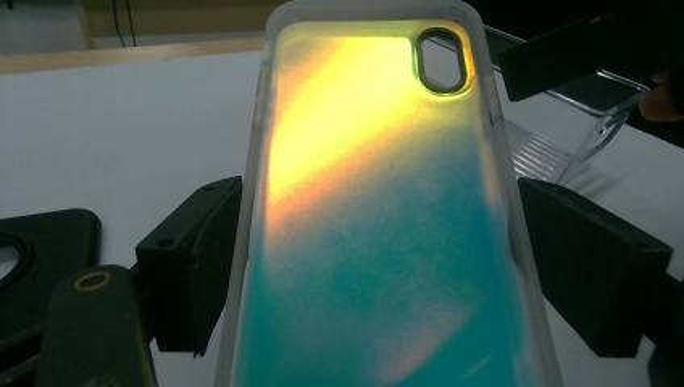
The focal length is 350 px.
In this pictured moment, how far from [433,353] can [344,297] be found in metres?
0.024

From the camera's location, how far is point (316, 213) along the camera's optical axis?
91 mm

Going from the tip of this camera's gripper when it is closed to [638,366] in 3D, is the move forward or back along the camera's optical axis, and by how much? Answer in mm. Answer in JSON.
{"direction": "forward", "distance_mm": 58}

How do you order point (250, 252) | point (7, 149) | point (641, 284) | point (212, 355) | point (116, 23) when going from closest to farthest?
point (641, 284)
point (250, 252)
point (212, 355)
point (7, 149)
point (116, 23)

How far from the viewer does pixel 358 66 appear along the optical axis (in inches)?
4.16

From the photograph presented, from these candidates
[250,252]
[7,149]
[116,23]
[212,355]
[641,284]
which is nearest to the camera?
[641,284]

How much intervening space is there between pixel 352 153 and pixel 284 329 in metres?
0.048

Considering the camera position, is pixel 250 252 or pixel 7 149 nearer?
pixel 250 252

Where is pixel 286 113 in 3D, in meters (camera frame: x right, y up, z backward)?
(-0.016, 0.023, -0.100)

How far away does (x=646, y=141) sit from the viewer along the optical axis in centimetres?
36.1

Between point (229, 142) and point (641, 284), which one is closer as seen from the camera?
point (641, 284)

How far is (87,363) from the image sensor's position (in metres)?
0.047

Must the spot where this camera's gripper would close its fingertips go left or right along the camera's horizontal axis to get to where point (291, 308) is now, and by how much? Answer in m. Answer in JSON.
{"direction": "left", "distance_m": 0.022}

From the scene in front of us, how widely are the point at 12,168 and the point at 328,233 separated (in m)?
0.232

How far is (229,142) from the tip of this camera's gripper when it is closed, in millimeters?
182

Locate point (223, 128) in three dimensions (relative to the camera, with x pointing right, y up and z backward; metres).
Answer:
(-0.094, 0.052, -0.277)

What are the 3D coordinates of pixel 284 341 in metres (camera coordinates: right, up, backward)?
(-0.013, -0.034, -0.081)

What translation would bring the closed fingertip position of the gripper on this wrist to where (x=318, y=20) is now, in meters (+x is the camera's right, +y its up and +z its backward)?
(-0.017, 0.058, -0.002)

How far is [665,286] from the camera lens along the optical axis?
0.066 metres

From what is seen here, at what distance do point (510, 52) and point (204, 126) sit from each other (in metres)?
0.219

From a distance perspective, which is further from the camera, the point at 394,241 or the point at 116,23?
the point at 116,23

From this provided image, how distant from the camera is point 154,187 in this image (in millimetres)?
215

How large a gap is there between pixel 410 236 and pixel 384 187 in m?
0.014

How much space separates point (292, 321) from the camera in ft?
0.269

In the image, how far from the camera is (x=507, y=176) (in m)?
0.092

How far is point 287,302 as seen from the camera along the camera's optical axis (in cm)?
8.4

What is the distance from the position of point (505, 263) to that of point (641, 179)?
0.310 m
